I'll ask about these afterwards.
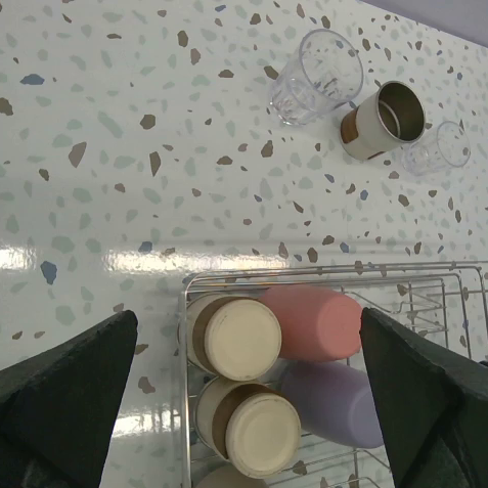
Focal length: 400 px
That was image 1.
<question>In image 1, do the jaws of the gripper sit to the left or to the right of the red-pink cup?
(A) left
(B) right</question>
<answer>A</answer>
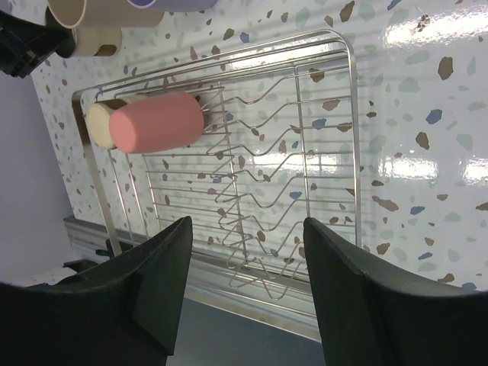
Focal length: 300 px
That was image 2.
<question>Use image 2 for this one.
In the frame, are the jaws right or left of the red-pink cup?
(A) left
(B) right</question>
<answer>B</answer>
